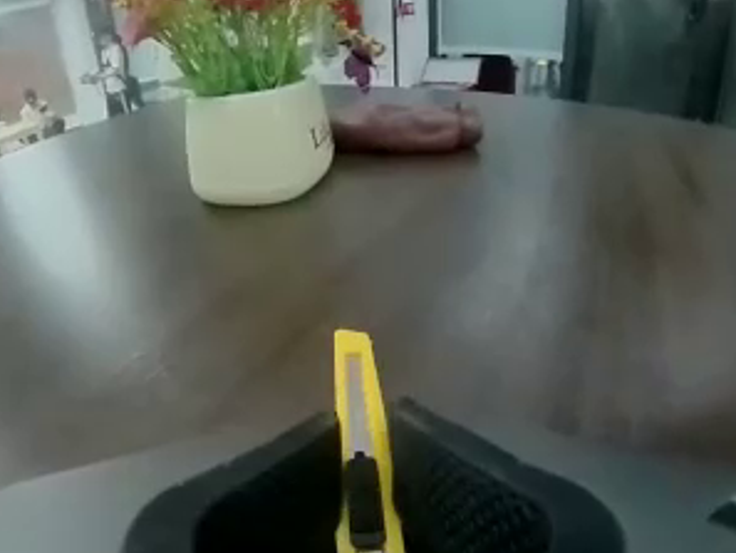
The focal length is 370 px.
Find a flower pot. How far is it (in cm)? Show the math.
Pixel: (258, 147)
Opposite edges: (250, 93), (267, 203)
Apparent size = √((267 − 250)² + (203 − 93)²) = 111 px
Physical size ≈ 8.0 cm
Distance from the camera = focal length × physical size ÷ apparent size = 370 × 8.0 ÷ 111 = 26.7 cm
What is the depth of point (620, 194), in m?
0.255
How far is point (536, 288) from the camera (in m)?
0.175
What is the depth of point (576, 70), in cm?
202.2
